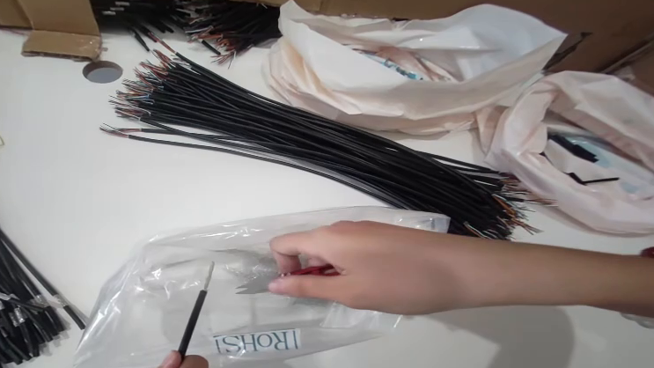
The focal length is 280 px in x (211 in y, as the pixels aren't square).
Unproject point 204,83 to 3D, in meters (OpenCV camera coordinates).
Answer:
(-0.149, -0.160, 0.362)

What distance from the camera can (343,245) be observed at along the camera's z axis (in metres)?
0.143

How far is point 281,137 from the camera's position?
1.193 feet

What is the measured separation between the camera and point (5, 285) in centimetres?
17.0

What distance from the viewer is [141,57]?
1.270 ft

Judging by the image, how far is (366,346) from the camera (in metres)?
0.269

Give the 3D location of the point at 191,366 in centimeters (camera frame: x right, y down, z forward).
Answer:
(-6.8, 12.7, 11.2)

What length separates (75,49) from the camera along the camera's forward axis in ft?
1.168

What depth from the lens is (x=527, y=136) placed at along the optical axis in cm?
45.0

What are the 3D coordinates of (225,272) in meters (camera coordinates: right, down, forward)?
(-0.100, 0.118, 0.257)

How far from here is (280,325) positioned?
0.247 meters

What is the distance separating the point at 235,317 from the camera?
9.33 inches

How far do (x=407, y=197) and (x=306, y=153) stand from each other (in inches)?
5.50
